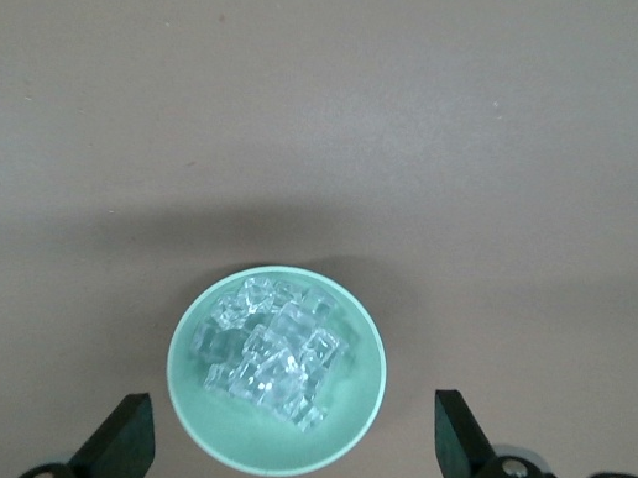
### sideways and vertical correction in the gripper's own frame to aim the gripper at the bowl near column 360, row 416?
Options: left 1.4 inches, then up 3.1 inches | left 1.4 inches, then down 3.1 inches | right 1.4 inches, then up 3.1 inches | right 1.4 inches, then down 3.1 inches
right 1.4 inches, then down 3.1 inches

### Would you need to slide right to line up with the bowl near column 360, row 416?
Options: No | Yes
Yes

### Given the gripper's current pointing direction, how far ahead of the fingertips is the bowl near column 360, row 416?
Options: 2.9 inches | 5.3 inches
5.3 inches

